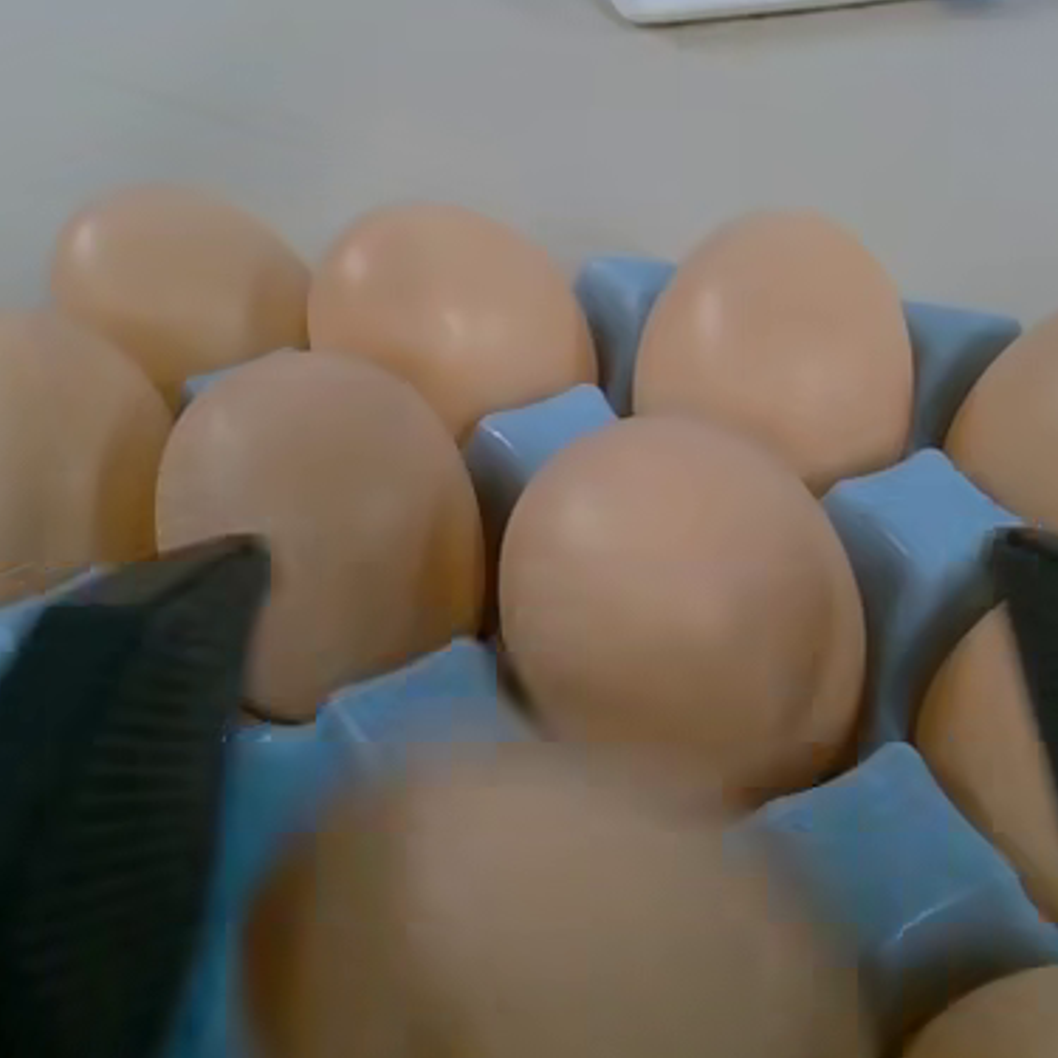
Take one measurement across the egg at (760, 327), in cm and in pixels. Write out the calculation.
Physical span: about 3.6 cm
Edges: (665, 286), (911, 393)
Span in pixels = sqrt((911 - 665)^2 + (393 - 286)^2) = 268 px
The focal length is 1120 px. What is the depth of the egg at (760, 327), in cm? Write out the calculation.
Distance = focal length * physical span / span in pixels = 1120 * 3.6 / 268 = 15.0 cm
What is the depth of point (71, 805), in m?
0.062
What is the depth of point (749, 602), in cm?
11.3
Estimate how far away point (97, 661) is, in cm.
7.0
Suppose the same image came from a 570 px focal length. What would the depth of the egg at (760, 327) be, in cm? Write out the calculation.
Distance = focal length * physical span / span in pixels = 570 * 3.6 / 268 = 7.7 cm
